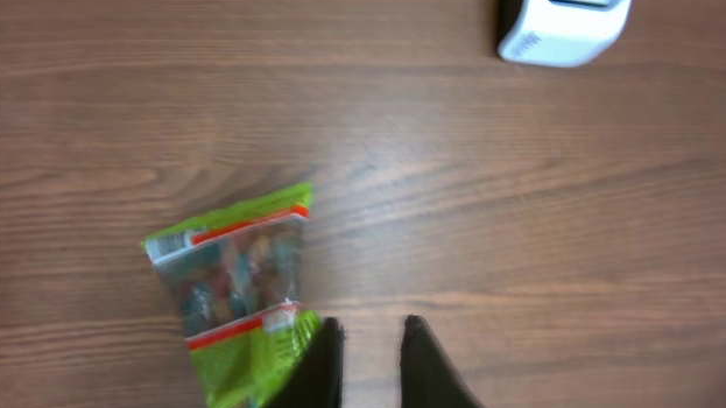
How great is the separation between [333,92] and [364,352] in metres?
0.235

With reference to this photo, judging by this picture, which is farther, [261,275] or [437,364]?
[261,275]

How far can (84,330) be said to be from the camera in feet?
1.008

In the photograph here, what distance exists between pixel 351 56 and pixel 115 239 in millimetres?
256

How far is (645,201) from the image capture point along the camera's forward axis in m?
0.382

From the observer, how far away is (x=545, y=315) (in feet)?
1.192

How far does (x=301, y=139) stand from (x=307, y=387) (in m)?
0.291

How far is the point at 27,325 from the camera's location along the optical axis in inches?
11.88

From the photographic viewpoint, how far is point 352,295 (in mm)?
338

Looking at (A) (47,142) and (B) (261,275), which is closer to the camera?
(B) (261,275)

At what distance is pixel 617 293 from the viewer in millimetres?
375

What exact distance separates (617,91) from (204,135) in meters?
0.404

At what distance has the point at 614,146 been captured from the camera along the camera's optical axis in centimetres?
37.9

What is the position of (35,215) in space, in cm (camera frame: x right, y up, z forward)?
(-26.5, -0.9, 30.5)

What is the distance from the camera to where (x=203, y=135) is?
32.5 centimetres

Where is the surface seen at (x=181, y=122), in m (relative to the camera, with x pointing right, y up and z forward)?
(-0.155, 0.069, 0.323)

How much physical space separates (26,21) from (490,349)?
19.29 inches

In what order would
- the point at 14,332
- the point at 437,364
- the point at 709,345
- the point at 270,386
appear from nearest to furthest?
the point at 437,364 → the point at 270,386 → the point at 14,332 → the point at 709,345

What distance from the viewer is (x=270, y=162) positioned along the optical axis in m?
0.332

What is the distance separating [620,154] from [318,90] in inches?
12.16

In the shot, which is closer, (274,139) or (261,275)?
(261,275)

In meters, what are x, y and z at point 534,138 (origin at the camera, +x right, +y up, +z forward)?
(0.167, 0.064, 0.367)

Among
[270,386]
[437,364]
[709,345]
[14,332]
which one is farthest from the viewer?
[709,345]
